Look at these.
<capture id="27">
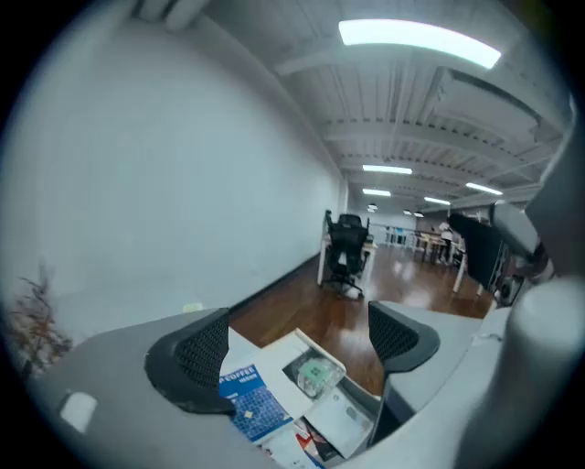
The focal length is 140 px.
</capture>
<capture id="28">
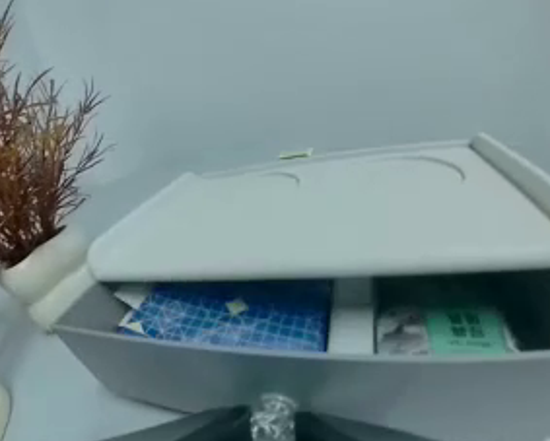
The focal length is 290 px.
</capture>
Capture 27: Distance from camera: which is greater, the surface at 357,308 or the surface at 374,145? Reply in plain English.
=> Seen from the camera, of the surface at 357,308 and the surface at 374,145 the further one is the surface at 374,145.
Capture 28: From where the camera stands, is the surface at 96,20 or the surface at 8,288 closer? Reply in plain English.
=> Between the surface at 96,20 and the surface at 8,288, the lens is nearest to the surface at 8,288.
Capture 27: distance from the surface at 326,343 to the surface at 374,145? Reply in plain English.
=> The 3D distance between the surface at 326,343 and the surface at 374,145 comes to 3.79 metres.
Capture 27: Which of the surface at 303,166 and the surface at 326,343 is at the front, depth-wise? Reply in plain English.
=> Between the surface at 303,166 and the surface at 326,343, the one more in the foreground is the surface at 326,343.
